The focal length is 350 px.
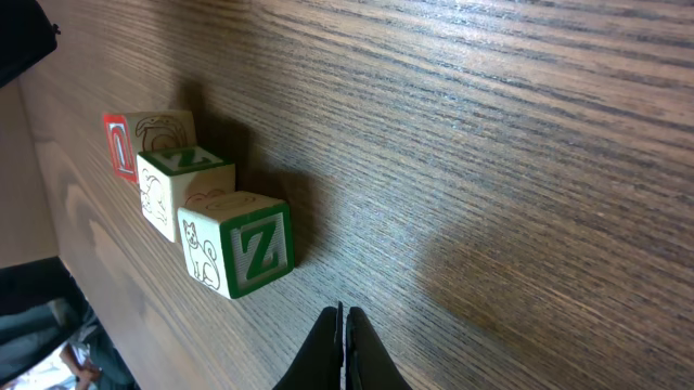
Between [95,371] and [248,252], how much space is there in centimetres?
243.7

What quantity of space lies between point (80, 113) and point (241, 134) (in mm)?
234

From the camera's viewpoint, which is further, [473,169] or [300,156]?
[300,156]

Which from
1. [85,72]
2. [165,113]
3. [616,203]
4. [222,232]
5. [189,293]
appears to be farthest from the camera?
[85,72]

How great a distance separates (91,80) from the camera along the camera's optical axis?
0.252 m

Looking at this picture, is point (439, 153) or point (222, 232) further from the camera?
point (222, 232)

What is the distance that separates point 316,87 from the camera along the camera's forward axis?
0.366 feet

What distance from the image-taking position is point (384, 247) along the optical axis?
109 millimetres

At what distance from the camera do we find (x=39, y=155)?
1.519 ft

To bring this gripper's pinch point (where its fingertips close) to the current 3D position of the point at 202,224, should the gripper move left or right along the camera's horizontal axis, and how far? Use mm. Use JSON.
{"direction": "left", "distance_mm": 49}

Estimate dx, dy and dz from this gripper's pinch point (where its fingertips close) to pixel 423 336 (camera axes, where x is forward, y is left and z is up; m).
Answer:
(0.013, -0.025, -0.009)

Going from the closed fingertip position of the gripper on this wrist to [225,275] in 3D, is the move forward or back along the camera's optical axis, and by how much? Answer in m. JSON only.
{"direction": "forward", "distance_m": 0.026}

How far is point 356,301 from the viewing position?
4.85 inches

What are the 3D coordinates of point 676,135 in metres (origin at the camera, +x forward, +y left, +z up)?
(0.060, -0.057, 0.010)

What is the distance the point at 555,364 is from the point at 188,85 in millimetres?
173

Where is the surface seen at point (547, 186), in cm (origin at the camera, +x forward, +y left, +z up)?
(7.5, -4.4, 0.2)

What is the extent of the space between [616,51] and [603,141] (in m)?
0.016

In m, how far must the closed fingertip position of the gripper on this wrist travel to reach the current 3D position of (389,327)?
0.028

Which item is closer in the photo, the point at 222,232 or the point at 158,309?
the point at 222,232

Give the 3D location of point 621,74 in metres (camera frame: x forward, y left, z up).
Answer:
(0.063, -0.050, 0.022)

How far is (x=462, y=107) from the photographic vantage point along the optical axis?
0.083 m

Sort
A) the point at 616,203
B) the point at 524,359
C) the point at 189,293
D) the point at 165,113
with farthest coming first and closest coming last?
the point at 189,293 → the point at 165,113 → the point at 524,359 → the point at 616,203

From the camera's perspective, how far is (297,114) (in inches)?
4.73

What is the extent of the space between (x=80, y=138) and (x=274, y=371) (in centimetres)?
27.4

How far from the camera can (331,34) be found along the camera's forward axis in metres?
0.103

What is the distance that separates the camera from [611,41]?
0.063 meters
